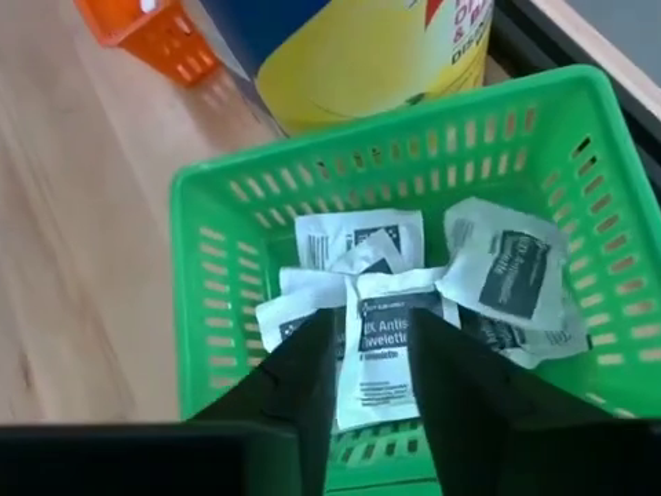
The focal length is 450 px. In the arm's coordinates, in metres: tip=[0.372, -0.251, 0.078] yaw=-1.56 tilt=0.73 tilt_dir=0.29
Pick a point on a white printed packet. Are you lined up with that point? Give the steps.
White printed packet: at (378, 356)
Going straight down, the gripper lands at: (407, 355)
Offset right in the image ~ -0.009 m
Offset up in the image ~ -0.003 m
Image right, in the arm's axes = (cos(yaw), sin(yaw)) = (cos(-1.56), sin(-1.56)) = (0.011, -1.000)
Image up, in the arm's axes = (-sin(yaw), cos(yaw)) = (1.000, 0.011)
Move = offset right * image right + offset up * image up = -0.009 * (0.011, -1.000) + (-0.003) * (1.000, 0.011) = (-0.003, 0.009) m
Goal = tip + move = (0.372, -0.251) + (-0.003, 0.009) = (0.369, -0.242) m
Distance to move = sqrt((-0.003)**2 + 0.009**2) = 0.009 m
Lined up (within 0.02 m)? 0.009 < 0.02, so yes
